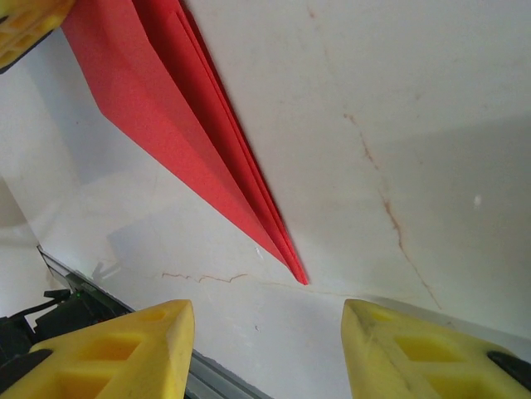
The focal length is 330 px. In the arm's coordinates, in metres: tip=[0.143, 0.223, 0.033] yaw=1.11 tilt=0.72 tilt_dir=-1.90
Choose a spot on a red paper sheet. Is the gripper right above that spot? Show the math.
Red paper sheet: pixel (148, 70)
Spot straight below the gripper: (317, 270)
Gap right in the picture ~ -0.079 m
Gap up in the picture ~ 0.054 m
Picture right, in the arm's axes = (cos(yaw), sin(yaw)) = (cos(1.11), sin(1.11)) = (0.445, 0.896)
Picture up, in the arm's axes = (-sin(yaw), cos(yaw)) = (-0.896, 0.445)
Move = gap right * picture right + gap up * picture up = -0.079 * (0.445, 0.896) + 0.054 * (-0.896, 0.445) = (-0.084, -0.047) m
Goal = tip + move = (0.143, 0.223) + (-0.084, -0.047) = (0.059, 0.176) m
Distance to move = sqrt((-0.084)**2 + (-0.047)**2) = 0.096 m
Lined up (within 0.02 m)? 0.096 >= 0.02, so no
